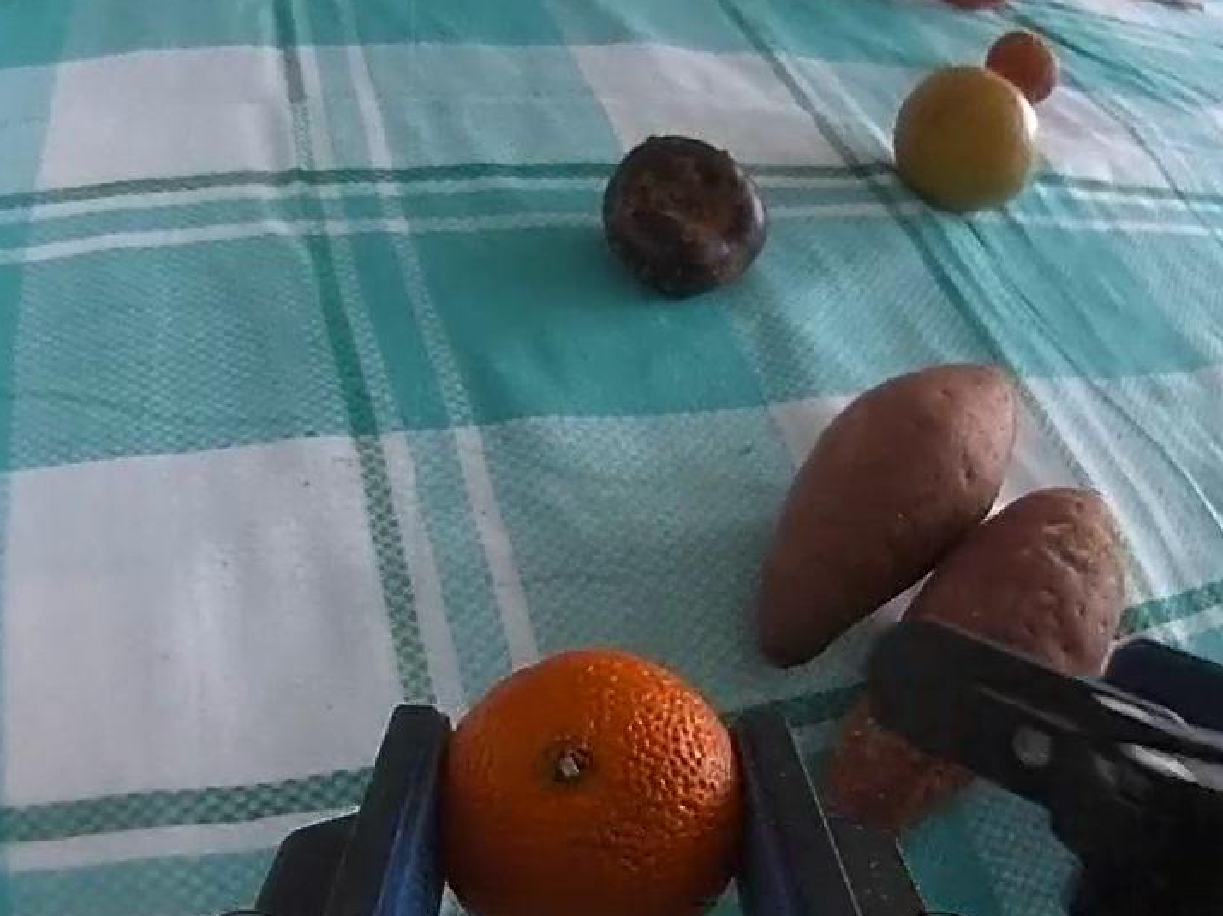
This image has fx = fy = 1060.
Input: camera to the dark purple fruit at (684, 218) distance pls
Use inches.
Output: The depth is 10.4 in.
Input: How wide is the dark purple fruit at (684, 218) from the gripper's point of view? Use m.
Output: roughly 0.043 m
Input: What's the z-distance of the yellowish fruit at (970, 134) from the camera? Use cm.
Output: Somewhere near 30.9 cm.
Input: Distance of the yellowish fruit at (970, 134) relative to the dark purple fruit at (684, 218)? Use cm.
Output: They're about 11.5 cm apart.
